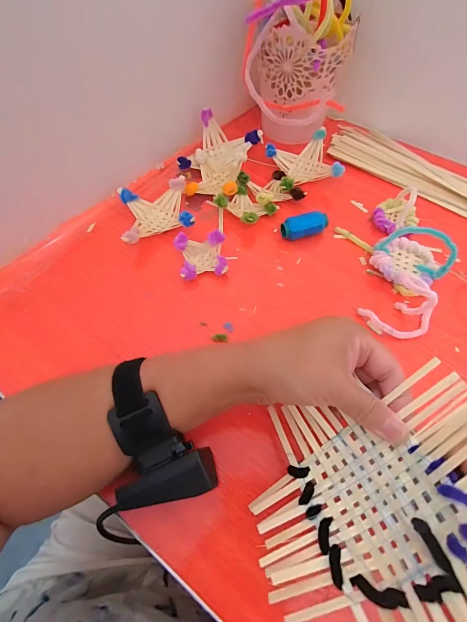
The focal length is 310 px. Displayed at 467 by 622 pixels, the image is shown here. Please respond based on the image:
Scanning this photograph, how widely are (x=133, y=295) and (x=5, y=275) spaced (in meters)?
0.147

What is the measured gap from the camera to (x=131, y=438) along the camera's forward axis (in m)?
0.217

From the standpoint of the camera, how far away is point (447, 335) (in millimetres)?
320

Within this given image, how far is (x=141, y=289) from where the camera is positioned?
14.28 inches

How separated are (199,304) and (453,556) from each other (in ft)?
0.894

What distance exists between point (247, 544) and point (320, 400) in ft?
0.435

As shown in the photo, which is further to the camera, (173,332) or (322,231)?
(322,231)

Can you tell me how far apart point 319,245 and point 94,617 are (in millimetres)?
411

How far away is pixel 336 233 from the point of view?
1.267 ft

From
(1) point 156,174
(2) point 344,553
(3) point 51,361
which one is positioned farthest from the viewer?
(1) point 156,174

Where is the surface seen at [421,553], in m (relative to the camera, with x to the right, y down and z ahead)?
(0.105, 0.135, 0.174)

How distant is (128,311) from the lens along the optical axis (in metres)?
0.341

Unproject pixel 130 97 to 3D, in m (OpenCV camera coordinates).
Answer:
(-0.148, -0.307, 0.450)

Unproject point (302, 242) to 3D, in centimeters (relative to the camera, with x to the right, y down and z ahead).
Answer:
(8.5, -8.5, 38.4)

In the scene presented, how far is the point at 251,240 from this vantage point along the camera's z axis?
0.387 metres

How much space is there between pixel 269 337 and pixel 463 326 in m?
0.241

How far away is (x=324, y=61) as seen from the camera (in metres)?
0.376

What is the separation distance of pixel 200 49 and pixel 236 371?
49.7cm

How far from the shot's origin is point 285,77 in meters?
0.396

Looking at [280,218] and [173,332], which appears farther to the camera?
[280,218]

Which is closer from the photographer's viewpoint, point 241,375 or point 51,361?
point 241,375

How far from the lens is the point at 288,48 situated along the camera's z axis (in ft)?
1.205

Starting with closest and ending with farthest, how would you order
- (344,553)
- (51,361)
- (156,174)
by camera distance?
(344,553) → (51,361) → (156,174)
